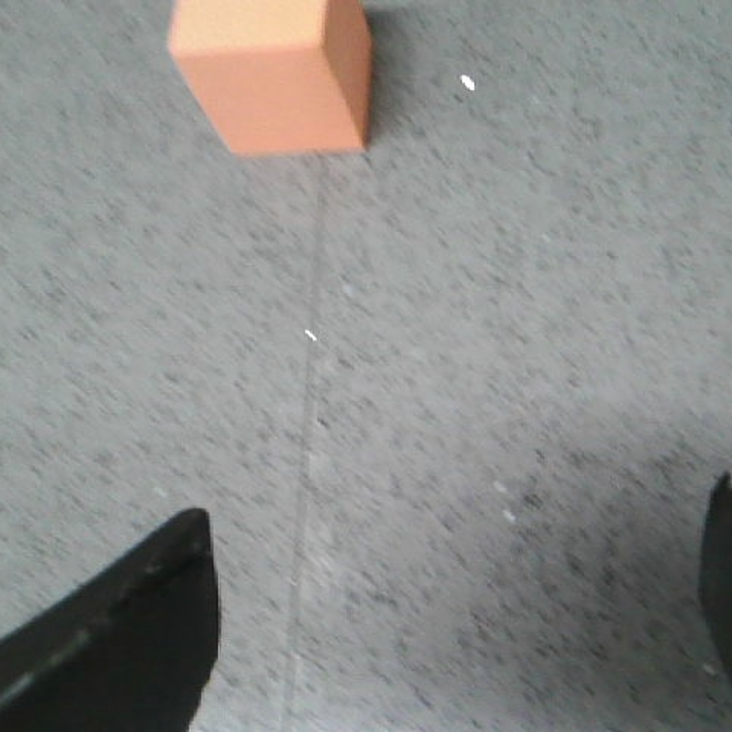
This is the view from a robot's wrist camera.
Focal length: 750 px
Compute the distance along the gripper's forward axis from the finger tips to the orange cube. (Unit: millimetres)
About 207 mm.

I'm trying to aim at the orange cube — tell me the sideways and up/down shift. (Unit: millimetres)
Left 69 mm and up 69 mm.

